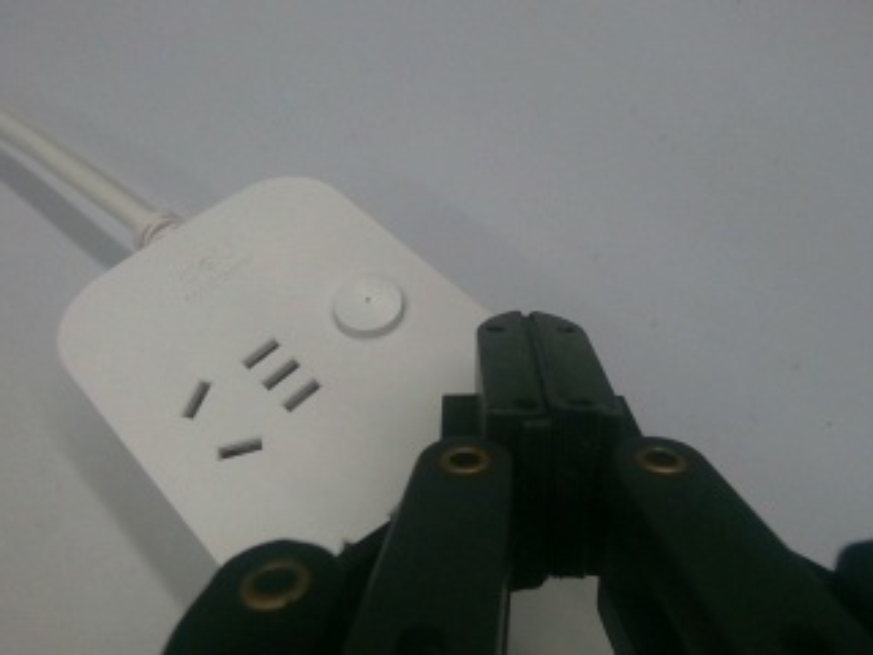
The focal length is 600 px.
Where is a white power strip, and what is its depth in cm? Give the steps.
Position in the image: (265, 347)
Edges: (148, 473), (420, 259)
Span in pixels = sqrt((420 - 148)**2 + (473 - 259)**2) = 346 px
Actual span ~ 6.6 cm
Distance from the camera = focal length * actual span / span in pixels = 600 * 6.6 / 346 = 11.4 cm
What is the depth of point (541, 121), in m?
0.201
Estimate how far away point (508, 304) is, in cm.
16.1
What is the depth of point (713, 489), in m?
0.065
